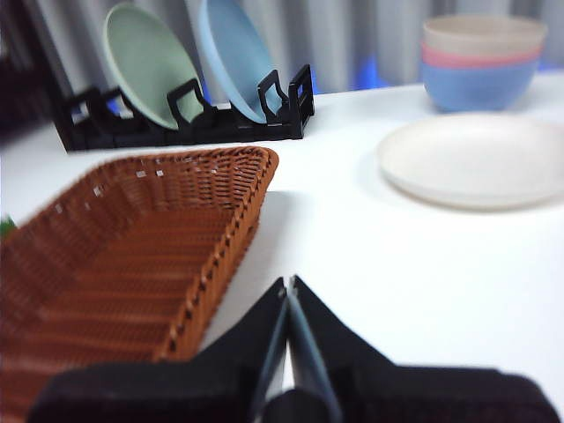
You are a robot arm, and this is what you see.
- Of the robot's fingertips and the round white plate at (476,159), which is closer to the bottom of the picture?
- the robot's fingertips
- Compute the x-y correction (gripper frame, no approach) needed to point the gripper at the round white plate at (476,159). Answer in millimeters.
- right: 203 millimeters, then down: 33 millimeters
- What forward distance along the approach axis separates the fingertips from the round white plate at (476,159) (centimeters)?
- 31.9 centimeters
